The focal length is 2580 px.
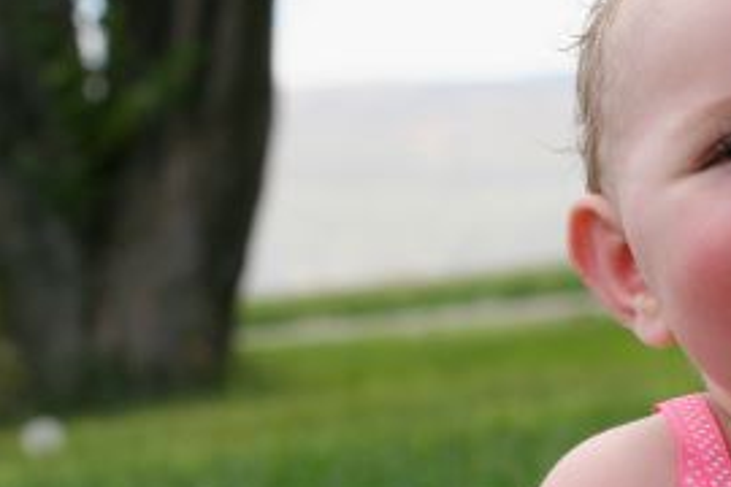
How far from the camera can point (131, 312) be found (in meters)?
13.7

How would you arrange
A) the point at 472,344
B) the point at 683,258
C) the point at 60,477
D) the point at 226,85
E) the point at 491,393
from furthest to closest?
the point at 472,344, the point at 226,85, the point at 491,393, the point at 60,477, the point at 683,258

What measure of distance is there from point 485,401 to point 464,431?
2.16 meters

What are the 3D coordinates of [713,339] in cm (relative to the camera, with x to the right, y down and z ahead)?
(28, 8, 208)

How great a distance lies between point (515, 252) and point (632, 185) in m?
33.2

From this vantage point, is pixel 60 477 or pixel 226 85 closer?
pixel 60 477

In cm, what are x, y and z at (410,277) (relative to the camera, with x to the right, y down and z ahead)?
(55, 42, 3175)

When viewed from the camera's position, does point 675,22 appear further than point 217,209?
No

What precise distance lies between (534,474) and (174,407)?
6971mm

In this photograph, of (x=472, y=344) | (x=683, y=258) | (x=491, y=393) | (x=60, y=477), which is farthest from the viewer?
(x=472, y=344)

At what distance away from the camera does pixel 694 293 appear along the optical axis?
208cm

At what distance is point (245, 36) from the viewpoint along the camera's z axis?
523 inches

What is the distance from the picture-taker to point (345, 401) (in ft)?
38.3

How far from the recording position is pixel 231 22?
13314 millimetres

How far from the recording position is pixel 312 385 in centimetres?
1372

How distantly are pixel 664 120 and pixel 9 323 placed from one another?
11677mm

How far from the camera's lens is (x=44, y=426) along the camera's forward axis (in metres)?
11.9

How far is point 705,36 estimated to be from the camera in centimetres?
210

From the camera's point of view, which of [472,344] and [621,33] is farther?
[472,344]

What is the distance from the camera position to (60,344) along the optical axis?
1353 cm

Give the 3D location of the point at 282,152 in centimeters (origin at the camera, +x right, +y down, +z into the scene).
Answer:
(-140, -154, 4395)

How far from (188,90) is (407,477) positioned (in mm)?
7259

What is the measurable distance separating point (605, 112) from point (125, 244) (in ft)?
38.2
